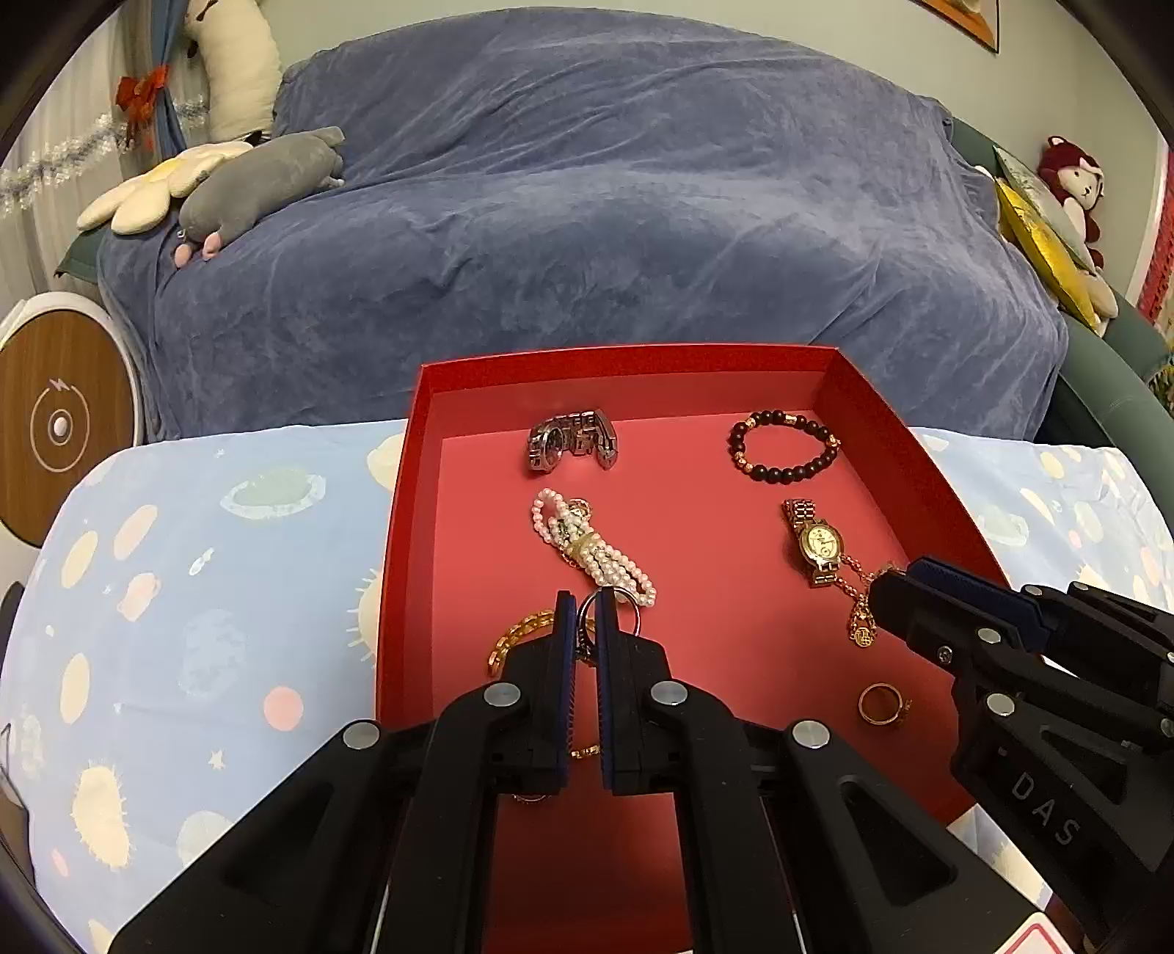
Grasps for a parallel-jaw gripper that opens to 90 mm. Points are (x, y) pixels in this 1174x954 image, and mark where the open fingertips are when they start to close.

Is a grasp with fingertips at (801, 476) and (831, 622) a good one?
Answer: Yes

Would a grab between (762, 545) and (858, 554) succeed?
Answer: Yes

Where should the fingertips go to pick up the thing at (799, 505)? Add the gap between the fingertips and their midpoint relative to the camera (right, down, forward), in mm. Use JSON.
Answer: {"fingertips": [[770, 537], [849, 545]], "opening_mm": 45, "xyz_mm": [107, 23, 200]}

